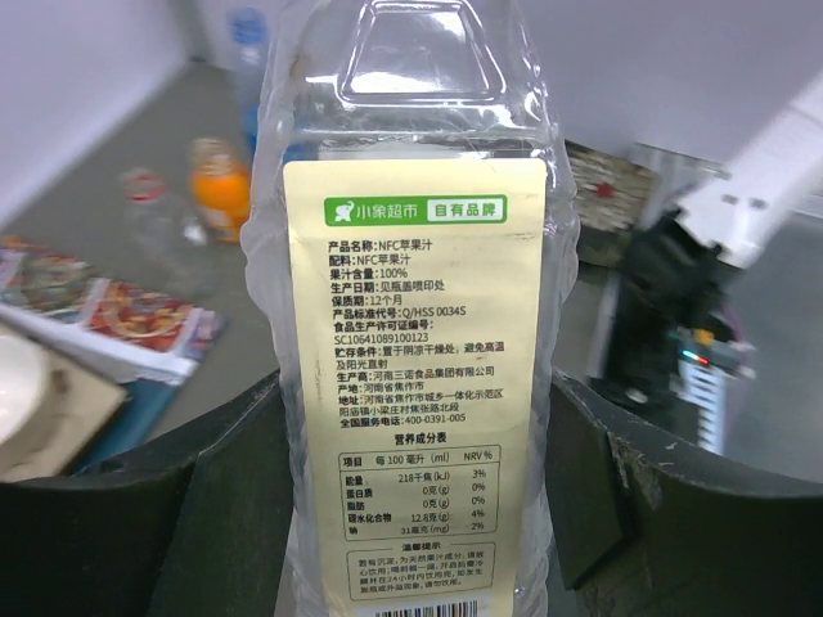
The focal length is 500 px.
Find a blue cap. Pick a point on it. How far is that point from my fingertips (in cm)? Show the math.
Where the fingertips would meet: pixel (421, 374), depth ≈ 14.9 cm
Blue cap: pixel (247, 19), depth ≈ 46.9 cm
Forward = object depth - fingertip depth = 46.9 - 14.9 = 32.0 cm
Right of the fingertips ≈ -16.2 cm
Down from the fingertips ≈ -29.2 cm
Straight-line distance = √(forward² + right² + down²) = √(32.0² + (-16.2)² + (-29.2)²) = 46.3 cm
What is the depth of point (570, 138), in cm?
73.1
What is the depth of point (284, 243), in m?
0.10
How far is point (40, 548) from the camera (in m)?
0.05
